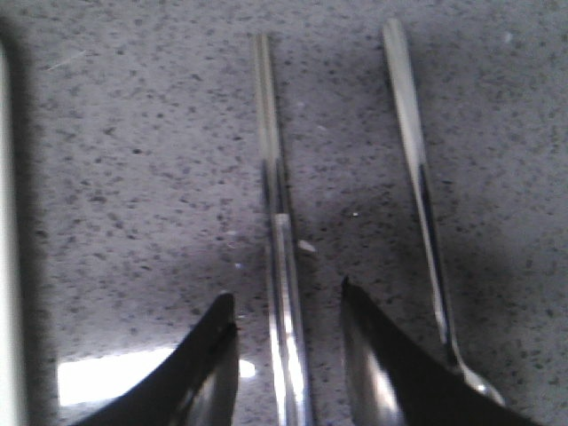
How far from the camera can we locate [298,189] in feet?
0.585

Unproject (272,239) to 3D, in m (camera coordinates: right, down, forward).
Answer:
(-0.003, 0.015, 0.176)

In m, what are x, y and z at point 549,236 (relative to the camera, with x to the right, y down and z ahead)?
(0.108, 0.014, 0.177)

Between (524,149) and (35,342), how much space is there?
210mm

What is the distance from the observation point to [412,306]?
0.572 ft

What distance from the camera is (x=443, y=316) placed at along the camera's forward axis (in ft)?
0.569

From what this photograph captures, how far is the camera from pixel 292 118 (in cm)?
18.1

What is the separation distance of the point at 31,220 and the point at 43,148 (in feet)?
0.096

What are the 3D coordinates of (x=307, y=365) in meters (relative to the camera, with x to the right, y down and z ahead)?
(0.010, 0.064, 0.172)

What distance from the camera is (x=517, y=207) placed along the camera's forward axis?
17.8 centimetres

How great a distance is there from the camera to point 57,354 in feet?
0.564

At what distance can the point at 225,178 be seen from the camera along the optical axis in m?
0.178

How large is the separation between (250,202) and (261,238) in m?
0.015

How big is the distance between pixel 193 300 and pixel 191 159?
57 mm

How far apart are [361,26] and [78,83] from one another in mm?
119

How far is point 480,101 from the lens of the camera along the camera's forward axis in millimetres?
181

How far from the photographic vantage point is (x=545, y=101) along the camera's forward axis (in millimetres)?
182

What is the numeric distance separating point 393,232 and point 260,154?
0.063m
